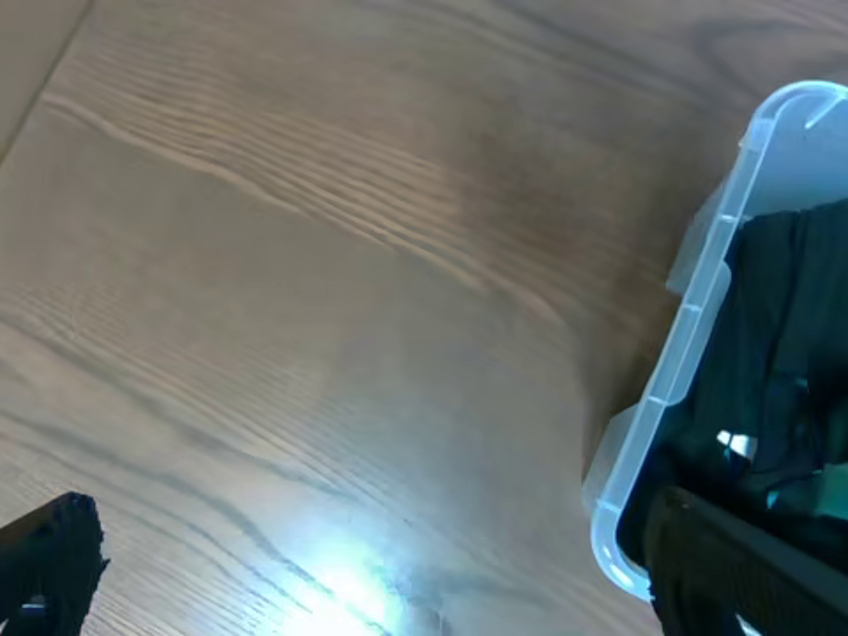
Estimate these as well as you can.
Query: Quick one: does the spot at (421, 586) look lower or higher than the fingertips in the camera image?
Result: In the camera image, the spot at (421, 586) appears lower than the fingertips.
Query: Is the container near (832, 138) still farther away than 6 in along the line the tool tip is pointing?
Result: yes
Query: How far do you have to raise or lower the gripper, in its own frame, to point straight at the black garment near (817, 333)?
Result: Go 7.0 cm down.
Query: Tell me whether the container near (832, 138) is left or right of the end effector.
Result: Right, that's it.
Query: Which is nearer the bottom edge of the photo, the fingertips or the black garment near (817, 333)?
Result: The fingertips are nearer the bottom of the photo than the black garment near (817, 333).
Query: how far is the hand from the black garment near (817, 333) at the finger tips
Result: Around 33.0 cm, I'd say.
